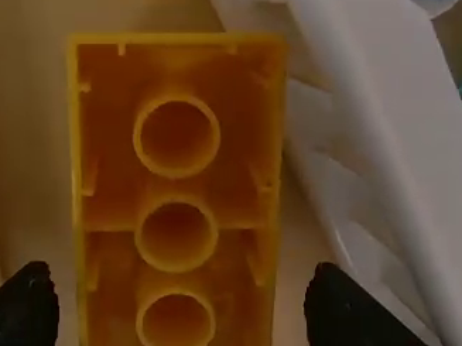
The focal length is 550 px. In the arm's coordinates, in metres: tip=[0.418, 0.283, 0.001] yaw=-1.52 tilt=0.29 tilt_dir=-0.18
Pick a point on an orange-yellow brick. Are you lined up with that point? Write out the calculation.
Orange-yellow brick: at (177, 237)
Where the gripper would land: (180, 294)
Error right in the picture ≈ 0.000 m
Error up in the picture ≈ 0.013 m
Picture right, in the arm's axes = (cos(yaw), sin(yaw)) = (cos(-1.52), sin(-1.52)) = (0.051, -0.999)
Picture up, in the arm's axes = (-sin(yaw), cos(yaw)) = (0.999, 0.051)
Move = error right × picture right + error up × picture up = 0.000 × (0.051, -0.999) + 0.013 × (0.999, 0.051) = (0.013, 0.001) m
Target = tip + move = (0.418, 0.283) + (0.013, 0.001) = (0.431, 0.284) m
Length of the move = √(0.013² + 0.001²) = 0.013 m
Lined up (within 0.02 m)? 0.013 < 0.02, so yes
